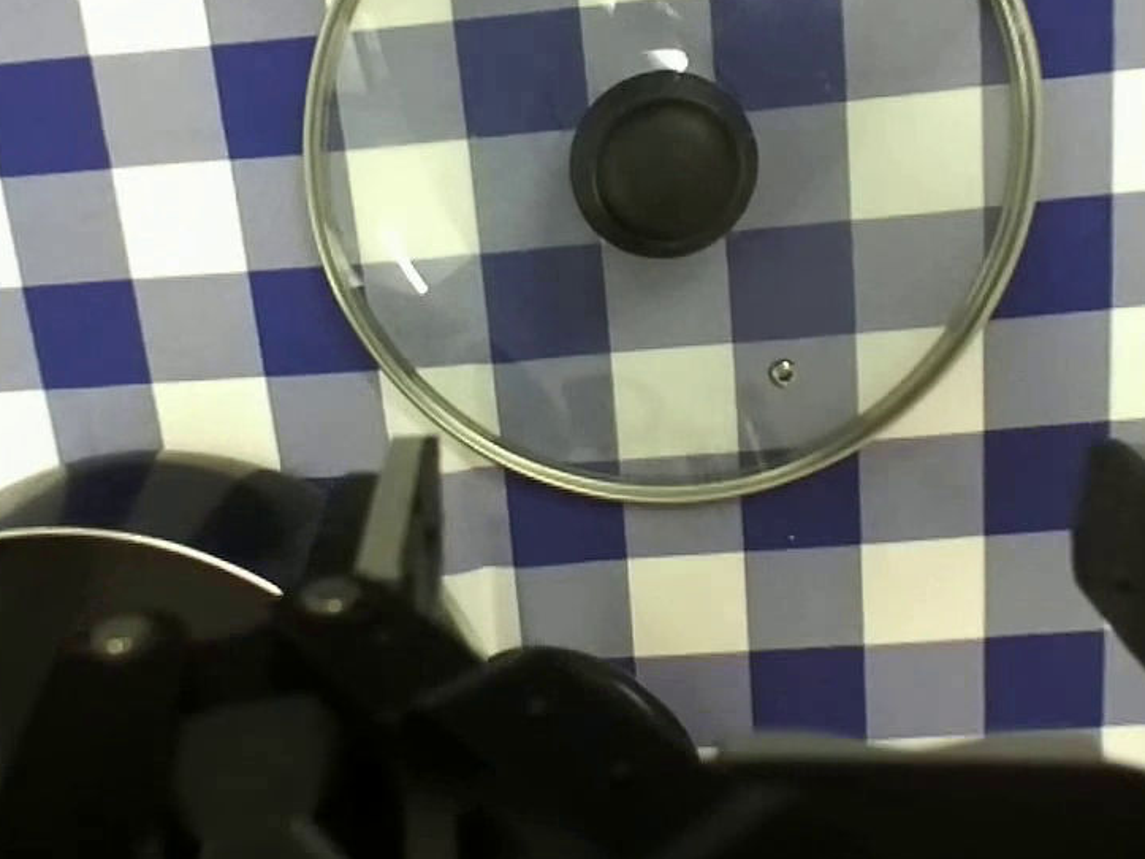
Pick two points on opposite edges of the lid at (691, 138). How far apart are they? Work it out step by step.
Real size ≈ 24.8 cm
Endpoints: (304, 138), (1036, 138)
Size in pixels = 1036 - 304 = 732 px
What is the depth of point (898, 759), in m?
0.098
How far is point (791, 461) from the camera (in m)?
0.422
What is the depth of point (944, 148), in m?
0.393
